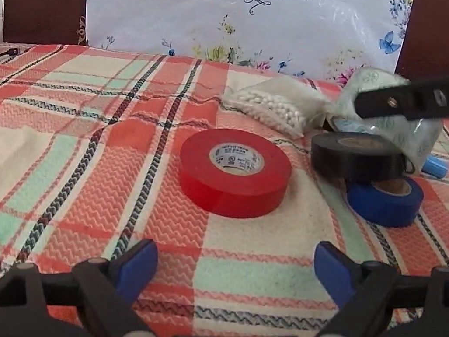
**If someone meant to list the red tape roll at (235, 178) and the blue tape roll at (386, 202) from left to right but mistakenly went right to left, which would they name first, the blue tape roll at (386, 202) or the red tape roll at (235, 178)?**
The blue tape roll

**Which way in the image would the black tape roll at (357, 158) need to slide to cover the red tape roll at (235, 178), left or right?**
Left

